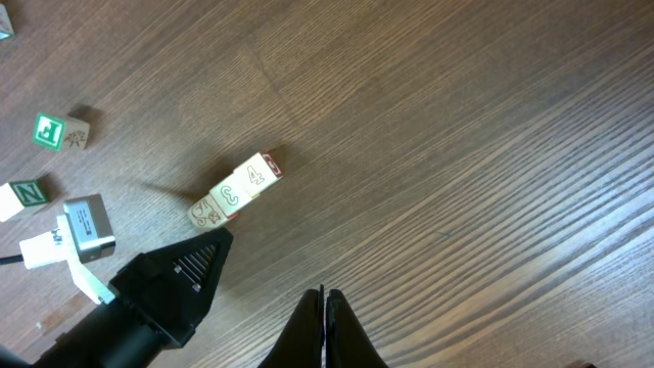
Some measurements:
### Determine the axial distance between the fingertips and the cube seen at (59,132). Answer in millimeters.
Approximately 228mm.

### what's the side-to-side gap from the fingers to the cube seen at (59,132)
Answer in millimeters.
Left by 251mm.

